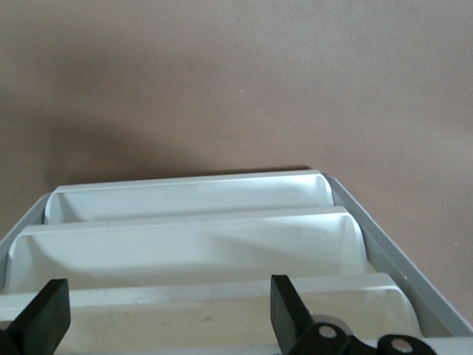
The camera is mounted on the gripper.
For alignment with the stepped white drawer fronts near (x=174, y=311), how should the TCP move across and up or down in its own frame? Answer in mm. left by 1, then down by 31
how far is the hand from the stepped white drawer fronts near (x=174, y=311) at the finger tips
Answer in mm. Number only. 42
